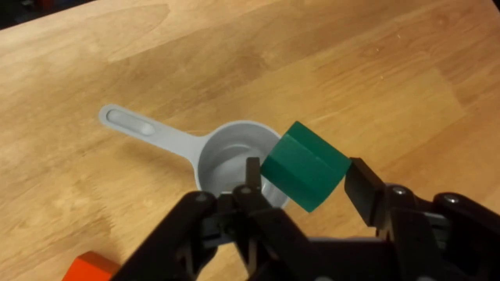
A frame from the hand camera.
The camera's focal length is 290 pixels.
### After swapping the orange block at (90,269) with the green block at (308,167), is the green block at (308,167) on the left or right side of the orange block at (90,269), as seen by the camera?
left

### Seen from the camera, does reaching the green block at (308,167) from its right put the hand between the orange block at (90,269) and the green block at (308,167)?
no

### If y coordinates were measured upward from the bottom edge of the photo, which of the green block at (308,167) or the orange block at (90,269) would have the smaller y?
the orange block

### If I tell someone to run a cable straight from the camera to one object, which needs less cable, the green block at (308,167) or the orange block at (90,269)?
the green block

### Would it be a mistake to say the green block at (308,167) is farther from the camera than the orange block at (90,269)?
yes

### Which has less clearance from the photo's bottom edge, the green block at (308,167) or the orange block at (90,269)?
the orange block

